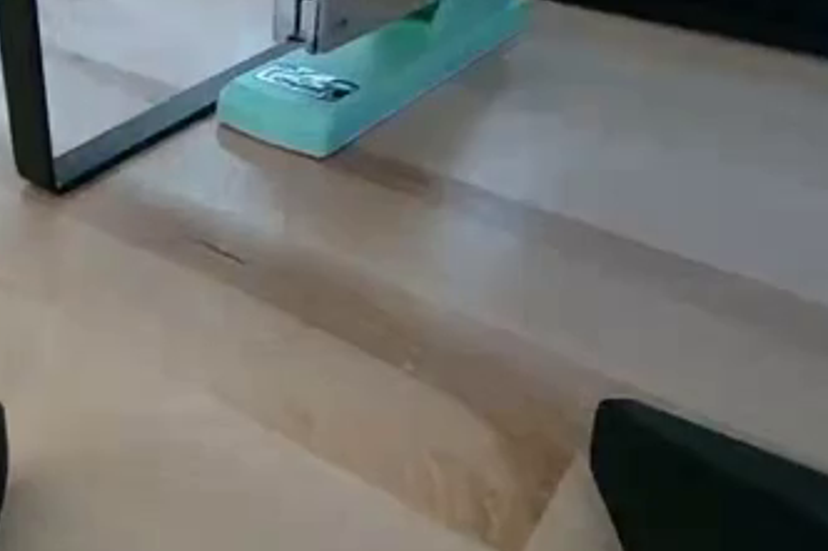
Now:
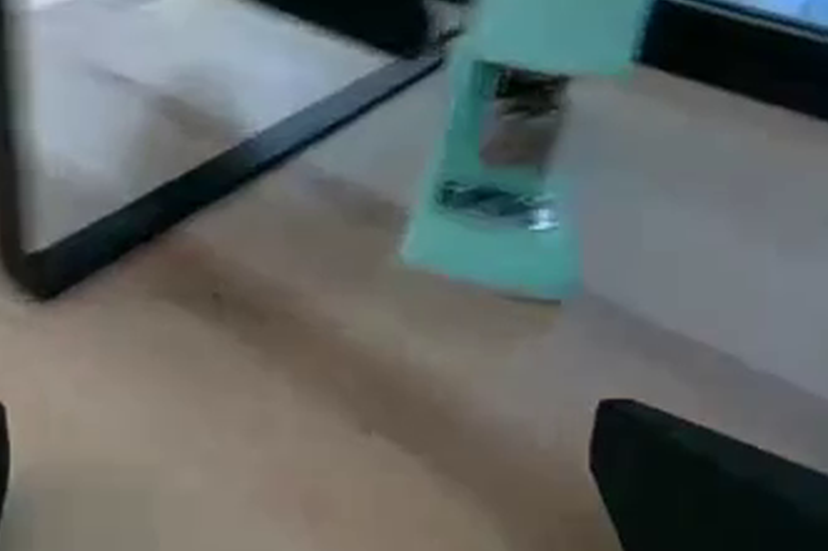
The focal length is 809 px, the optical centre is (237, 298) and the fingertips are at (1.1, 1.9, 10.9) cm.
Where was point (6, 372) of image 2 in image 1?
[4, 329]
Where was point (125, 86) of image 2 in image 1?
[86, 64]
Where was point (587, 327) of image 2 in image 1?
[548, 243]
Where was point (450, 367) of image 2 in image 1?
[423, 283]
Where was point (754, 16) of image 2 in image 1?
out of view
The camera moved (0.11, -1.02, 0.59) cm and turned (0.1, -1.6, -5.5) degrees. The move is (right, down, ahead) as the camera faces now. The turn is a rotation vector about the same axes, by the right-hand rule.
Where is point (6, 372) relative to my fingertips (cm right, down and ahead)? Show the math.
Match in image 1: (4, 329)
Lens distortion: small
With the camera's turn undone = (4, 329) rotated by (-0.1, 1.6, 5.5) degrees = (26, 309)
Parallax in y = 309 - 372 = -63 px
Pixels from centre = 309 - 298 = 11 px
Depth = (focal length * move down - pixels from centre * move ahead) / parallax = (809 * (-1.02) - 11 * 0.59) / (-63) = (-825.18 - 6.49) / (-63) = -831.67 / (-63) = 13.2 cm
Right of the camera = (x - centre x) * depth / focal length = (6 - 237) * 13.2 / 809 = -3.8 cm
Down from the camera = (y - centre y) * depth / focal length = (372 - 298) * 13.2 / 809 = 1.2 cm
From the fingertips = (right, down, depth) - fingertips = (-3.8, 1.2, 13.2) - (1.1, 1.9, 10.9) = (-4.9, -0.7, 2.3) cm
Is that point where the fingertips would close? no
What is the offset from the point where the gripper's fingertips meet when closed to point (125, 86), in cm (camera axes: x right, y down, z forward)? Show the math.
Match in image 1: (86, 64)
Lens distortion: small
With the camera's turn undone = (86, 64) rotated by (-0.1, 1.6, 5.5) degrees = (132, 54)
Parallax in y = 54 - 86 = -32 px
Pixels from centre = 54 - 298 = -244 px
Depth = (focal length * move down - pixels from centre * move ahead) / parallax = (809 * (-1.02) - (-244) * 0.59) / (-32) = (-825.18 - (-143.96)) / (-32) = -681.22 / (-32) = 21.3 cm
Right of the camera = (x - centre x) * depth / focal length = (125 - 237) * 21.3 / 809 = -2.9 cm
Down from the camera = (y - centre y) * depth / focal length = (86 - 298) * 21.3 / 809 = -5.6 cm
From the fingertips = (right, down, depth) - fingertips = (-2.9, -5.6, 21.3) - (1.1, 1.9, 10.9) = (-4.0, -7.5, 10.4) cm
Is that point where the fingertips would close? no
